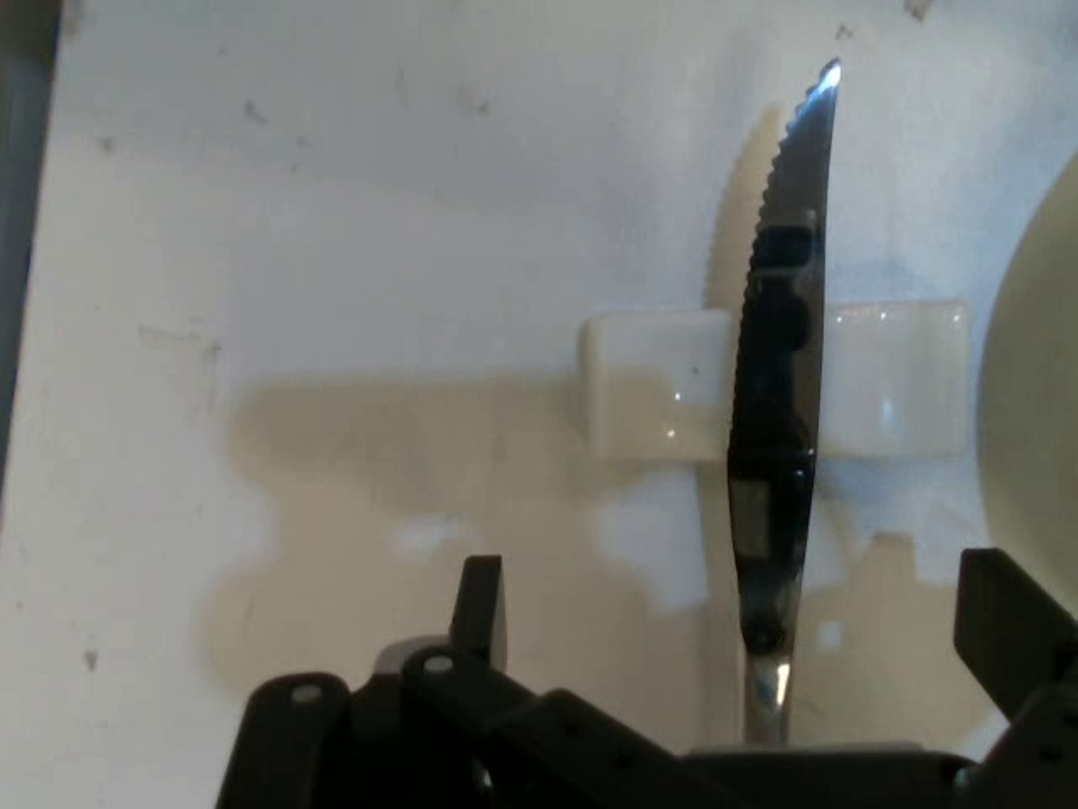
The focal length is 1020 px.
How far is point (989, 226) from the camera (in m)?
0.218
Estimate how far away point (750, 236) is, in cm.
22.2
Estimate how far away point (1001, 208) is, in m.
0.218
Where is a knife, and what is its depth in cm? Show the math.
Pixel: (780, 344)
Edges: (735, 397), (819, 403)
Apparent size = √((819 - 735)² + (403 - 397)²) = 84 px
True size ≈ 1.6 cm
Distance = focal length × true size / apparent size = 1020 × 1.6 / 84 = 19.4 cm
